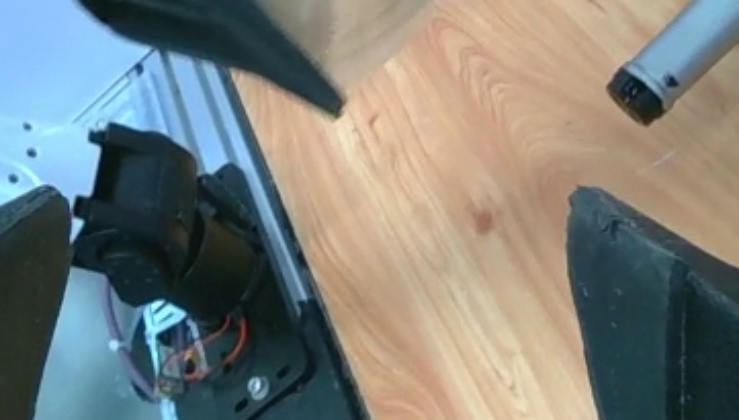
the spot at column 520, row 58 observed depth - 56 centimetres
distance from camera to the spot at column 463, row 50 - 60 centimetres
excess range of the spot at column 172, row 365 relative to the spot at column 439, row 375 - 12 centimetres
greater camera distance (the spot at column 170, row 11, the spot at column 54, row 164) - the spot at column 54, row 164
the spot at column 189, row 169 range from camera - 54 centimetres
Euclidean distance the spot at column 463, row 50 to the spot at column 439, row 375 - 22 centimetres
